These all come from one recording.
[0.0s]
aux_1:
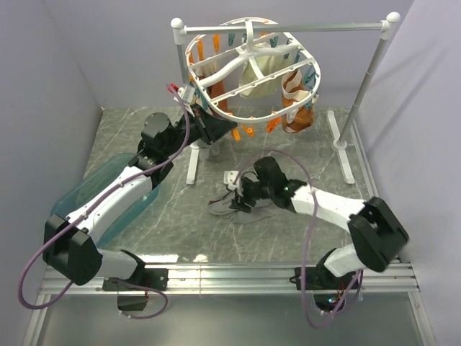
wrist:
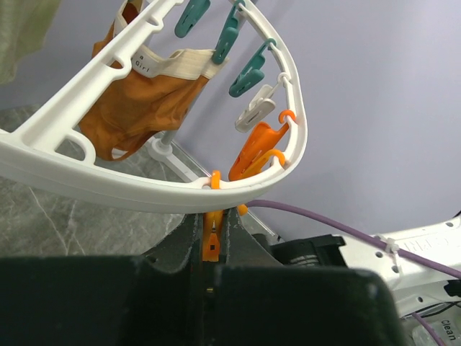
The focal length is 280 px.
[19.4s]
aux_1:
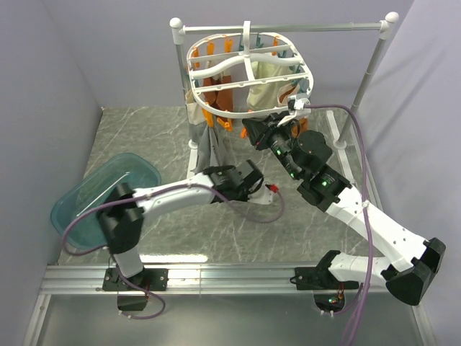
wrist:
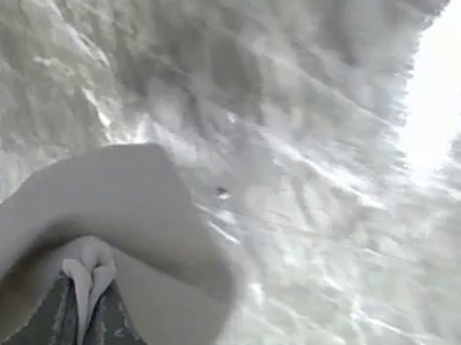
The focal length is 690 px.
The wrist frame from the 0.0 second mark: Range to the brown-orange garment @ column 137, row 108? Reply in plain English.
Close to 14.5 inches.
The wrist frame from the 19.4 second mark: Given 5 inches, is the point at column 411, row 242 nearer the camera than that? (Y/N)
N
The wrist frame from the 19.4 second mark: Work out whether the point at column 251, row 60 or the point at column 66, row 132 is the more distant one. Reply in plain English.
Probably the point at column 66, row 132.
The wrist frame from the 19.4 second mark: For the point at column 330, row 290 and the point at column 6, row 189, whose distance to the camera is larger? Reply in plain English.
The point at column 6, row 189 is farther.
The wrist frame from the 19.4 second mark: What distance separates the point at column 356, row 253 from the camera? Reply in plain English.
10.1 inches from the camera.
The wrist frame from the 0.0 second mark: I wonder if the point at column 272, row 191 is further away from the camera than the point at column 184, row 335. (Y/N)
Y
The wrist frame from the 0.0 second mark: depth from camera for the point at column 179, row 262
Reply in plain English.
It's about 2.8 inches away.
